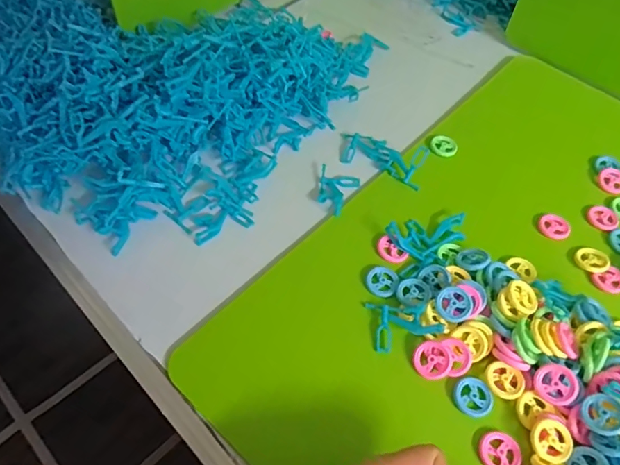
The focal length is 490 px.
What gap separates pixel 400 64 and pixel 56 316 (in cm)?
74.9

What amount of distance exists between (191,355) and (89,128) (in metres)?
0.23

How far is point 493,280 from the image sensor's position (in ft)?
1.37

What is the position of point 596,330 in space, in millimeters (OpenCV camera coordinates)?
(230, 78, 391)

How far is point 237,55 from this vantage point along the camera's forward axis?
0.50 meters

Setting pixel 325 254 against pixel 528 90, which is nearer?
pixel 325 254

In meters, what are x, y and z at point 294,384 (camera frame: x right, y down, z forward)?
(-0.012, 0.120, 0.383)

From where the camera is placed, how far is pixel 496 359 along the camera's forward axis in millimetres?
387

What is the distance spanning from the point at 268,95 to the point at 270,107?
13mm

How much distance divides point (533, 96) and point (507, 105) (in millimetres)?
36

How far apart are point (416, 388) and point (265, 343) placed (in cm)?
12.4

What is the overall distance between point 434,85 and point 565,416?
394 mm

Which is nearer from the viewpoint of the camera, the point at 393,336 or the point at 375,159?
the point at 393,336

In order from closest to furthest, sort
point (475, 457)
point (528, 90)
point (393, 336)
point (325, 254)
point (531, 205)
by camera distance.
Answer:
point (475, 457) → point (393, 336) → point (325, 254) → point (531, 205) → point (528, 90)

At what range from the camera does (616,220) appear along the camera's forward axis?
47.9 centimetres

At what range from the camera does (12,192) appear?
0.44 m

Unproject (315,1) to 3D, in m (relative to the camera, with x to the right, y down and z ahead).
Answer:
(0.008, -0.328, 0.688)

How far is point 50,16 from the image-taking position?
523mm

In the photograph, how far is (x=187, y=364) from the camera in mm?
376

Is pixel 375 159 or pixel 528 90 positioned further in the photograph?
pixel 528 90

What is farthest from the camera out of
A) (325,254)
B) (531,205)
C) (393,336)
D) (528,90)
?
(528,90)

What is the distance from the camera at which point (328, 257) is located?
437 mm

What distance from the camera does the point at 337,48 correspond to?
23.56 inches
